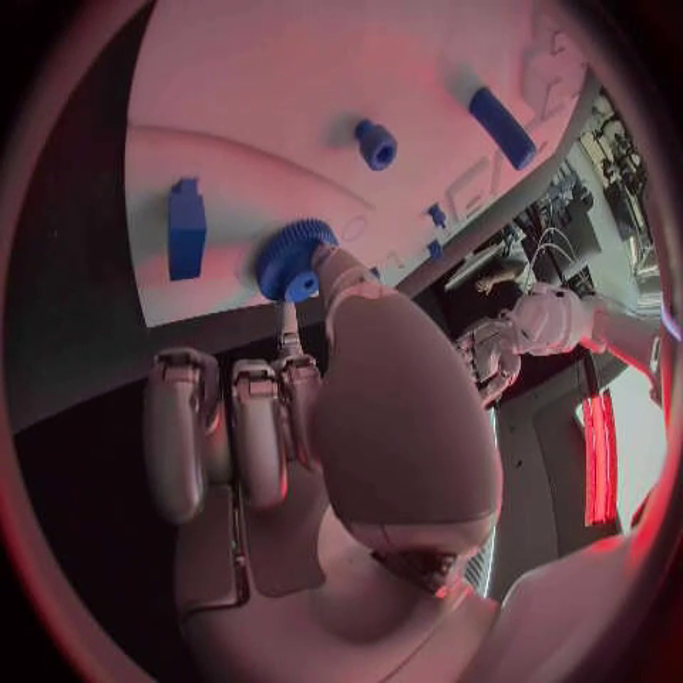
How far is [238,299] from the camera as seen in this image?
0.465 ft

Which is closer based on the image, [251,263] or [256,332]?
[251,263]

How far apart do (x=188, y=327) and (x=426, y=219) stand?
0.26 metres

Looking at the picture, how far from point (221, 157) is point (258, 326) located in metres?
0.18

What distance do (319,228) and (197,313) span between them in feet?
0.34

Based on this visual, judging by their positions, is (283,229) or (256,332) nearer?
(283,229)

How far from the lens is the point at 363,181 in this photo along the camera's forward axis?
0.10 meters

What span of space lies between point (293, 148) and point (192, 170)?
4.0cm

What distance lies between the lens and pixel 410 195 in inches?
5.32

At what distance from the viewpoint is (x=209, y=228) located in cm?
7.6

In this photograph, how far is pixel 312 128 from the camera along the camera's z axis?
57mm

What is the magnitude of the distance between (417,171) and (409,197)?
0.03 m

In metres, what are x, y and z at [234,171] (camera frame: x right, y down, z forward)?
(-0.042, -0.055, 0.060)

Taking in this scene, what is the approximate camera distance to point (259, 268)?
11.8cm

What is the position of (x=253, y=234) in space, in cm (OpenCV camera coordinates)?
(-4.6, -4.8, 9.6)

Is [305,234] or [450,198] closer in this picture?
[305,234]

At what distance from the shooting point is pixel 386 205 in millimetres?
134

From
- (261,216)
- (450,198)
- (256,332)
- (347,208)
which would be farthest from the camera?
(256,332)

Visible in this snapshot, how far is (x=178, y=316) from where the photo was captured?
0.11m

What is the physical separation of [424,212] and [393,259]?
7.8cm

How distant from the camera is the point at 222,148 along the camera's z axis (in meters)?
0.05

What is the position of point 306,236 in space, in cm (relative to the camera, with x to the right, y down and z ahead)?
(-1.9, -5.2, 11.3)

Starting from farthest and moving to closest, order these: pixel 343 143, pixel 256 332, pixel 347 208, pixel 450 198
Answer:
pixel 256 332 > pixel 450 198 > pixel 347 208 > pixel 343 143
